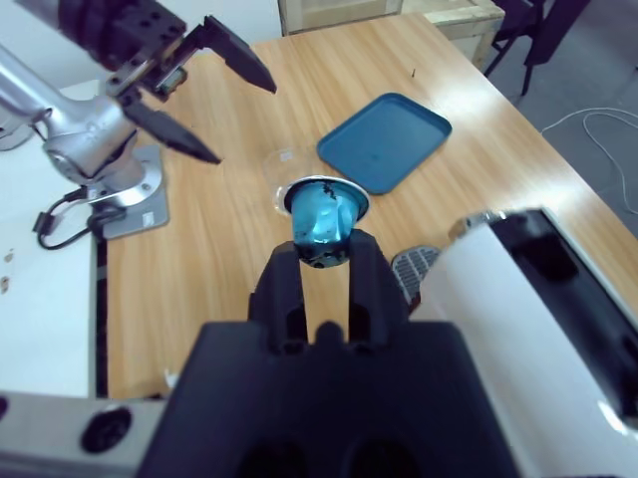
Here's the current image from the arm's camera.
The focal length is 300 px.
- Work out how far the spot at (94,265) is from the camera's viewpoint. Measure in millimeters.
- 456mm
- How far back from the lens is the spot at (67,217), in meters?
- 0.488m
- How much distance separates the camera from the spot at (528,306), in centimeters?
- 19.9cm
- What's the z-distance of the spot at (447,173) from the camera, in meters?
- 0.530m
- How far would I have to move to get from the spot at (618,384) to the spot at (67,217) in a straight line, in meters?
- 0.699m
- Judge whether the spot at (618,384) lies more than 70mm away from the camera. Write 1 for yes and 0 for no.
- 1
